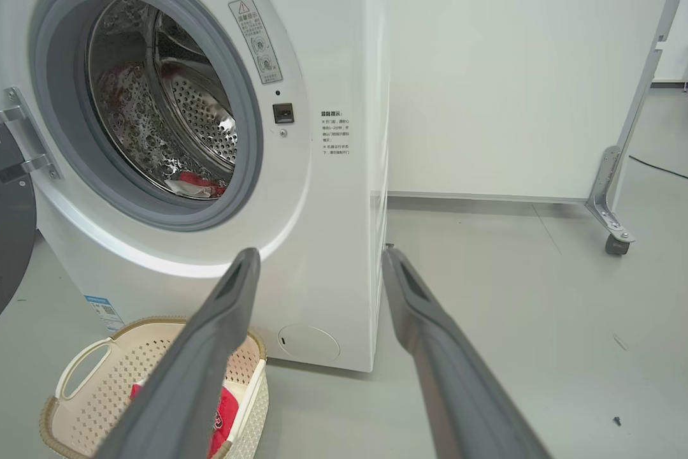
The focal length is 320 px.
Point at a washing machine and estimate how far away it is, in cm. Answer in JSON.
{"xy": [165, 125], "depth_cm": 70.6}
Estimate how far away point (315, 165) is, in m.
0.332
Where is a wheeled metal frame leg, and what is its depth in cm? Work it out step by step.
Pixel: (621, 238)
Endpoints: (602, 159), (614, 254)
Size in pixels = sqrt((614 - 602)^2 + (254 - 159)^2) = 96 px
Actual size ≈ 23.3 cm
Distance from the camera = focal length * actual size / size in pixels = 320 * 23.3 / 96 = 77.7 cm
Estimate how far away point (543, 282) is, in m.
0.691
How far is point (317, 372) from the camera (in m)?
0.554
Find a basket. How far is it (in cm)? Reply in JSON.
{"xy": [80, 415], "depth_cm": 42.8}
